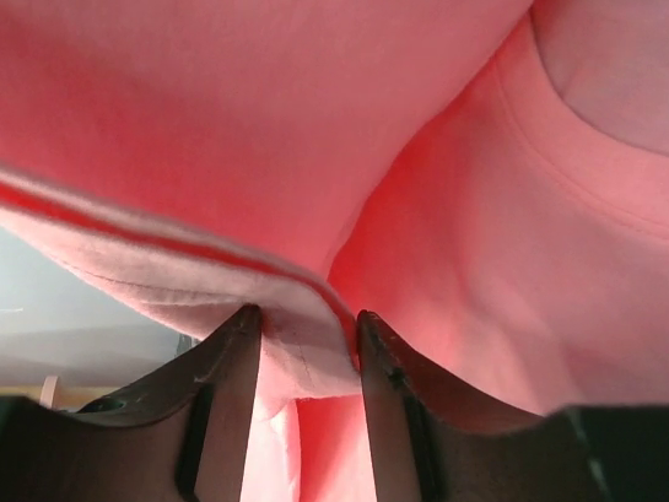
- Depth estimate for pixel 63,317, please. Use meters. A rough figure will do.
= 0.70
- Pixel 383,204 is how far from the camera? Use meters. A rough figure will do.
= 0.23
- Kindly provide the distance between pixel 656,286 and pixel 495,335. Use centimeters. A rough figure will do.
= 5
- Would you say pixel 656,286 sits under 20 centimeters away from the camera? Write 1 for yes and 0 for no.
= 1
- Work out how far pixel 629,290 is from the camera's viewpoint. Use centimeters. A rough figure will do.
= 12
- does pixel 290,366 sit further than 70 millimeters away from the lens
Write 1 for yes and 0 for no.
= 1
